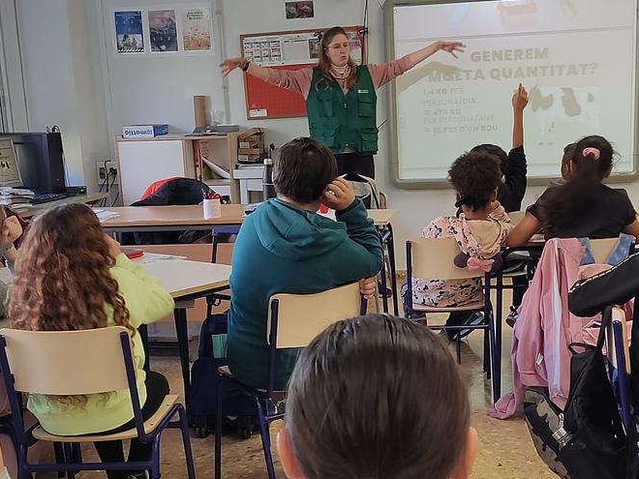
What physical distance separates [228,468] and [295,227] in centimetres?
105

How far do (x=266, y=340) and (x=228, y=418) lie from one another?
0.88 m

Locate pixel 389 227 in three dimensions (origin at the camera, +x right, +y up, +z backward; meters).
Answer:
(0.39, 0.06, -3.95)

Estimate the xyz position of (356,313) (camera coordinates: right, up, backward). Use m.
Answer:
(0.11, -0.22, -2.16)

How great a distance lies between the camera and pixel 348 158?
468 centimetres

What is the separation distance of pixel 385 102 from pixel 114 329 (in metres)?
3.71

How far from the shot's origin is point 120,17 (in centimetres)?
553

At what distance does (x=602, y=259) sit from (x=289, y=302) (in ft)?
4.15

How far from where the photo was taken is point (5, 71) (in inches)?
216

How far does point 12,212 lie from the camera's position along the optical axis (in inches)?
119

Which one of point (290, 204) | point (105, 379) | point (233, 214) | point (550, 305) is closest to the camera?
point (105, 379)

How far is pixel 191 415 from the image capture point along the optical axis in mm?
2861

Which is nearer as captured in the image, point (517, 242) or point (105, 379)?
point (105, 379)

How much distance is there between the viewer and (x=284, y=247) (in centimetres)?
210

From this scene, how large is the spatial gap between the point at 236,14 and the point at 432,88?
154 centimetres

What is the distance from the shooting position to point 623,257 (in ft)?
8.44

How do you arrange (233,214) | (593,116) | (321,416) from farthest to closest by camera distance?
(593,116)
(233,214)
(321,416)

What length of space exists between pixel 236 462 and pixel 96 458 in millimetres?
523

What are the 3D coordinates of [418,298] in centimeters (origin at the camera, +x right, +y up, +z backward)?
(44, -26, -321)

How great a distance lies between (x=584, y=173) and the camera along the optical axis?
2.94 meters

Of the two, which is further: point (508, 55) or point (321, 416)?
point (508, 55)

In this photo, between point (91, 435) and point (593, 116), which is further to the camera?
point (593, 116)

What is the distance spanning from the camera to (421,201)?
528cm
